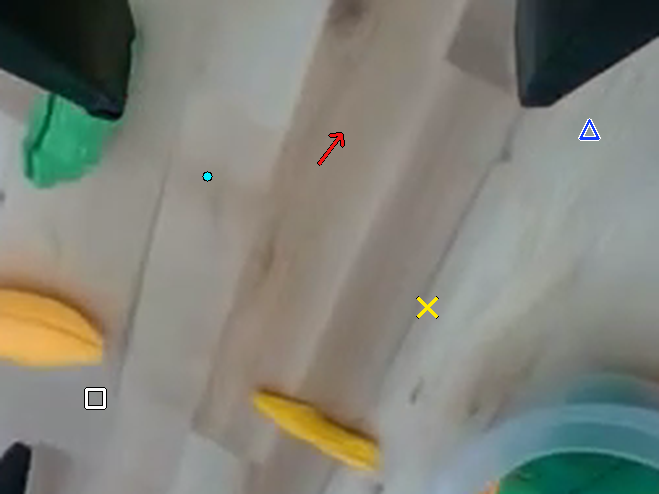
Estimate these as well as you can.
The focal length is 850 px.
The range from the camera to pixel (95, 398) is 48 cm.
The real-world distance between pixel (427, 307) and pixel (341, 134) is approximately 8 cm.
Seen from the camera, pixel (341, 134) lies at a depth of 32 cm.
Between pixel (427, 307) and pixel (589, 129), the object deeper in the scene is pixel (427, 307).
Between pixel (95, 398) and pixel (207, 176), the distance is 18 cm.
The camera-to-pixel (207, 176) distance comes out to 36 cm.
